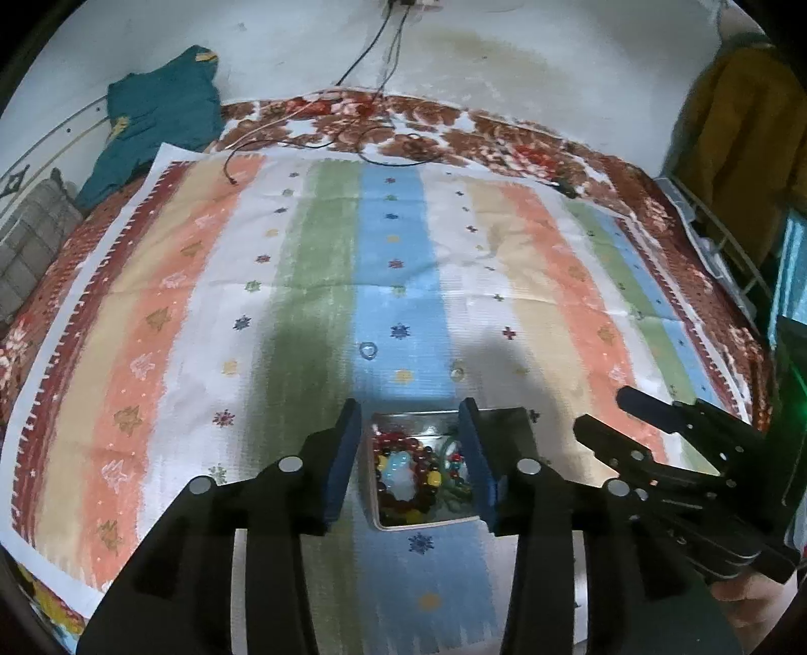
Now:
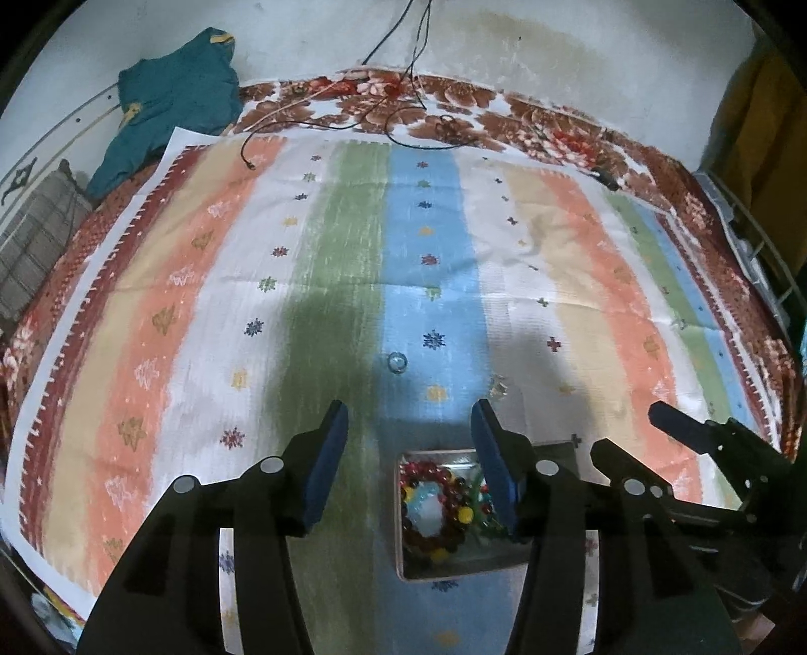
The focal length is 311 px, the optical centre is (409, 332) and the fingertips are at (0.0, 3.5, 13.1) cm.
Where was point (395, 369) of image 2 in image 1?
[367, 356]
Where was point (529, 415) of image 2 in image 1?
[488, 394]
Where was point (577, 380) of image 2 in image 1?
[532, 363]
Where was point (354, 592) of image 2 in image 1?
[336, 555]
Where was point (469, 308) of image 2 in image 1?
[431, 303]
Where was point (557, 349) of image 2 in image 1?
[512, 337]
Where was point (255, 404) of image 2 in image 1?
[244, 388]
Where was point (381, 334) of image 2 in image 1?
[354, 327]
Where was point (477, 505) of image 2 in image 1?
[445, 471]
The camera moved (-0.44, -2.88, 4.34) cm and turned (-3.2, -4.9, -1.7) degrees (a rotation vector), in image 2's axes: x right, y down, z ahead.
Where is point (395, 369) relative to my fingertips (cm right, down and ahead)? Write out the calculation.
Same point in image 1: (367, 356)
Lens distortion: small
Without the rotation = (367, 356) rotated by (3.2, 4.9, 1.7) degrees = (393, 338)
Disparity in y = 338 - 369 = -31 px
Pixels from centre = 338 - 332 = 6 px
Depth = (focal length × move down - pixels from centre × move ahead) / disparity = (311 × (-2.88) - 6 × 4.34) / (-31) = (-895.68 - 26.04) / (-31) = -921.72 / (-31) = 29.7 cm
Right of the camera = (x - centre x) × depth / focal length = (395 - 409) × 29.7 / 311 = -1.3 cm
Down from the camera = (y - centre y) × depth / focal length = (369 - 332) × 29.7 / 311 = 3.5 cm
Offset = (right, down, depth) - fingertips = (-1.3, 3.5, 29.7) - (0.0, 3.5, 13.1) = (-1.3, 0.0, 16.6) cm
Between the fingers? no
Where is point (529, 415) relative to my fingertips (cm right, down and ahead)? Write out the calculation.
Same point in image 1: (488, 394)
Lens distortion: too large to triangulate
Depth by eye ≈ 28.2 cm
Right of the camera ≈ 11.9 cm
Down from the camera ≈ 8.2 cm
Offset = (right, down, depth) - fingertips = (11.9, 8.2, 28.2) - (0.0, 3.5, 13.1) = (11.9, 4.7, 15.1) cm
Between the fingers? no
